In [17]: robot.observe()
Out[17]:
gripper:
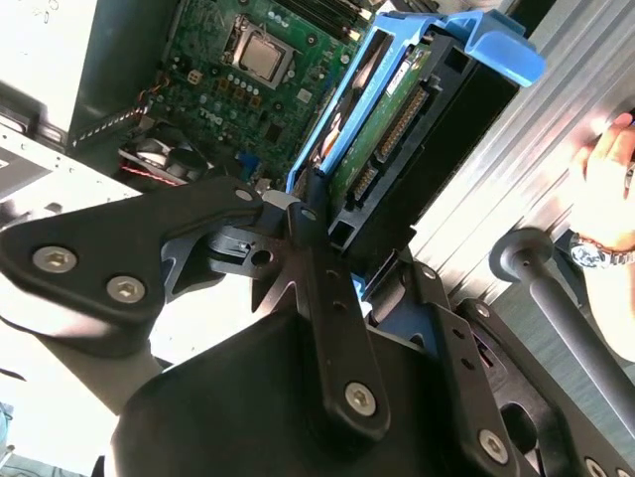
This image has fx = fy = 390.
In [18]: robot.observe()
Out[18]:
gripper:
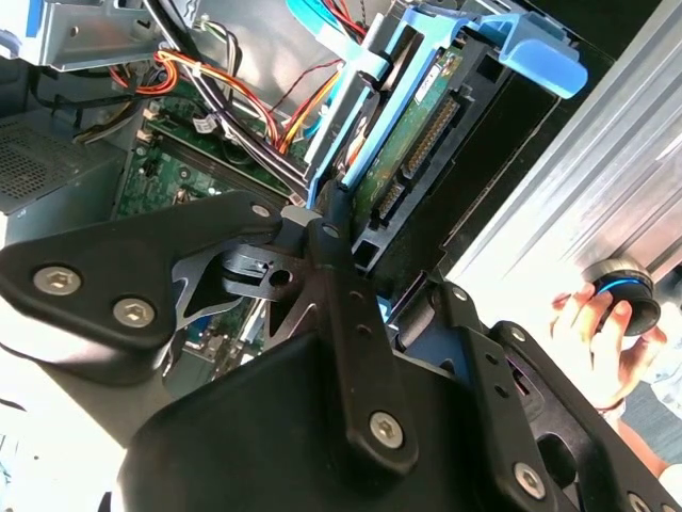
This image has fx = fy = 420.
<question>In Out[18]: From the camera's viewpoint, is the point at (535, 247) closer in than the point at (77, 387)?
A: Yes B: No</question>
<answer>B</answer>
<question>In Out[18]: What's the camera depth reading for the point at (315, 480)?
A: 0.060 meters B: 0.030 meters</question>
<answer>A</answer>
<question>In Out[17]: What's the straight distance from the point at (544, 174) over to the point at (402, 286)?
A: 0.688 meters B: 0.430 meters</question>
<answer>B</answer>
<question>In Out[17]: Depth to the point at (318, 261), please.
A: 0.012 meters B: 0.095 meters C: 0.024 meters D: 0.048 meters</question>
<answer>B</answer>
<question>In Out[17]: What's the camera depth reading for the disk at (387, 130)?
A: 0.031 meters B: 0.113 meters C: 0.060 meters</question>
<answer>B</answer>
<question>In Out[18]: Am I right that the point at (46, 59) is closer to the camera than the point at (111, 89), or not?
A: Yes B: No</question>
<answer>A</answer>
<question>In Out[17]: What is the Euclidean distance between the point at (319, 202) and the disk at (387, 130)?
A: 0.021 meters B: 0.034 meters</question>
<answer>B</answer>
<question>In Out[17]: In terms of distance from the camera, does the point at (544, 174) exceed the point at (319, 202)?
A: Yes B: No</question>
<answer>A</answer>
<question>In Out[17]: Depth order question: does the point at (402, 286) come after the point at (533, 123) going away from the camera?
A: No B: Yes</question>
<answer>A</answer>
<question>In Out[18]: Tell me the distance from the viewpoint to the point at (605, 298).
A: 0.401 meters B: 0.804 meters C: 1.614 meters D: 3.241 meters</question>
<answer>A</answer>
